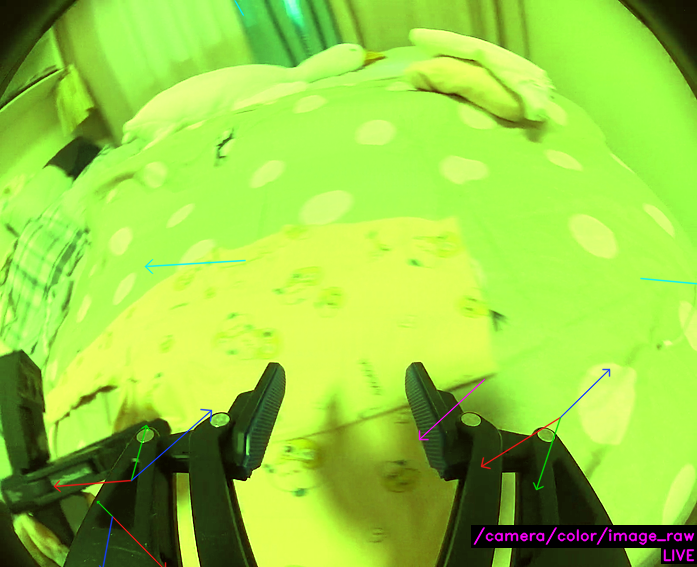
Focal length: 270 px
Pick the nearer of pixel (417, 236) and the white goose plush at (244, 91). pixel (417, 236)
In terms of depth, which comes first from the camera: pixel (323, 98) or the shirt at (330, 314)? the shirt at (330, 314)
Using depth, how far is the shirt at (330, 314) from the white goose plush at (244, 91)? 713 millimetres
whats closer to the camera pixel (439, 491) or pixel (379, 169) pixel (439, 491)
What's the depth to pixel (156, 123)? 476 millimetres
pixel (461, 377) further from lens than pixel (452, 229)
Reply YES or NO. NO
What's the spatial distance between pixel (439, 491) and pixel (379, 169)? 372 millimetres
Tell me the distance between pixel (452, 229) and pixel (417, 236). 38 millimetres
